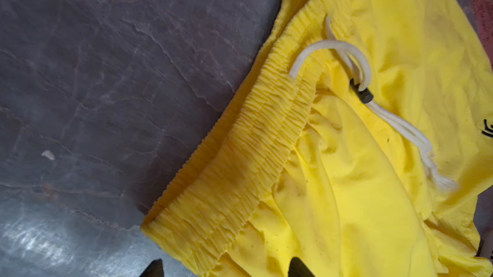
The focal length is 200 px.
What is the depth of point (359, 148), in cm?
15.6
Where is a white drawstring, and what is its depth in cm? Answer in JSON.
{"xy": [346, 50], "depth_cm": 14.2}
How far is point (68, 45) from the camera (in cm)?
10.6
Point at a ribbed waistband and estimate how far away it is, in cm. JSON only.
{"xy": [254, 160], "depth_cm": 12.5}
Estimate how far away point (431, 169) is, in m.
0.213
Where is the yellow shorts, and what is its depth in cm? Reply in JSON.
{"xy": [303, 180], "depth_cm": 14.1}
